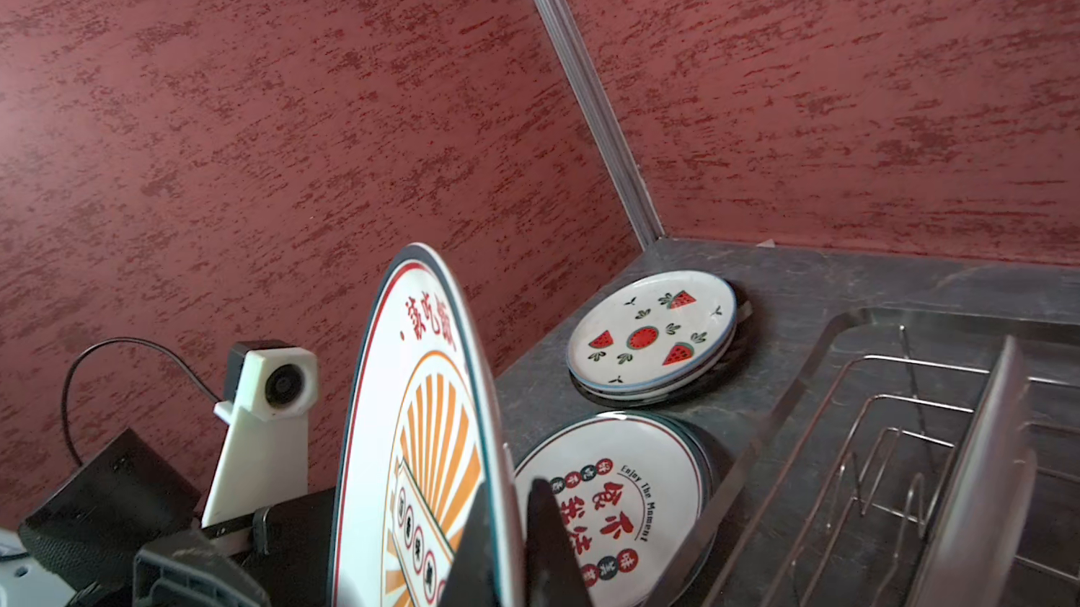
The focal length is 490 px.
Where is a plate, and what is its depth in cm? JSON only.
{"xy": [647, 334], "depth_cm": 58.3}
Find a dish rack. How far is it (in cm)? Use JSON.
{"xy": [801, 596], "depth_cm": 31.3}
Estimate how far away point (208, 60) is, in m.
0.610
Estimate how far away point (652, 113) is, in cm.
76.0
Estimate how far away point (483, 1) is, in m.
0.762
